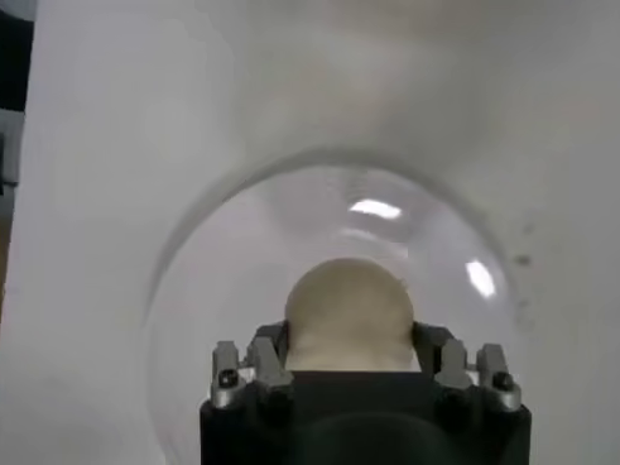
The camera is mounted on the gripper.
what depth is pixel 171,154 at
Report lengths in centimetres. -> roughly 35.1 centimetres
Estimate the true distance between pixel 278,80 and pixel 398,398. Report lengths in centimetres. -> roughly 28.8 centimetres
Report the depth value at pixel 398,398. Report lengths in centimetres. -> roughly 14.7 centimetres
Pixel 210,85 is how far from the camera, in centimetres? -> roughly 35.2 centimetres
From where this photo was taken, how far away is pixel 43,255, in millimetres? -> roughly 345 millimetres
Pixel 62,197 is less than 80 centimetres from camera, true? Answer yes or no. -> yes
